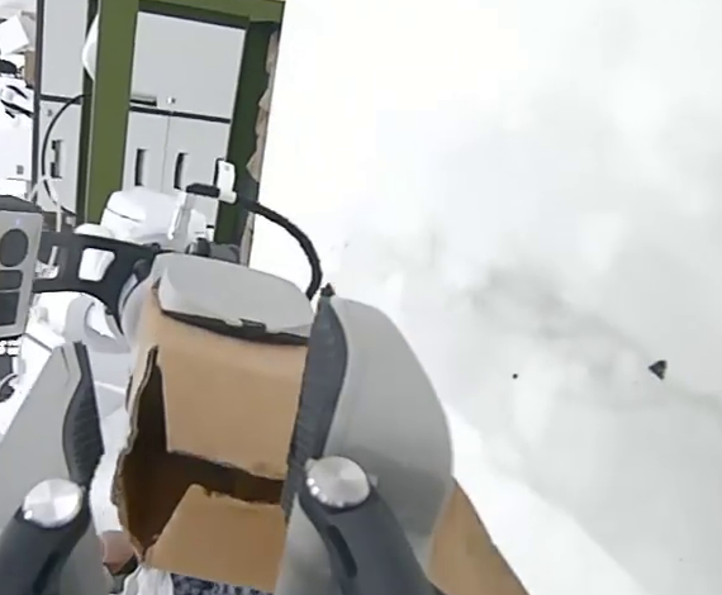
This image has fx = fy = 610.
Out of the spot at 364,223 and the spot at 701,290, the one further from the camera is the spot at 364,223.
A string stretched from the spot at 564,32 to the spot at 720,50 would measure 8.4 centimetres.
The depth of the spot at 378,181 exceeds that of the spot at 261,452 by 31.3 centimetres.
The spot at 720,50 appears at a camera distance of 26.3 centimetres.
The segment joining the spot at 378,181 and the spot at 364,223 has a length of 3.5 centimetres.
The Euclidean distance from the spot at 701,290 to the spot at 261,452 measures 19.7 centimetres.
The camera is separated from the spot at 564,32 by 32.8 centimetres.
